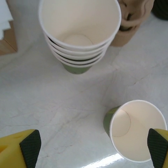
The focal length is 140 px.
The along-axis distance from the fingertips to the lone olive cup at (x=136, y=130) works out to 139 mm.
Measured against the claw, the lone olive cup at (x=136, y=130) lies right.
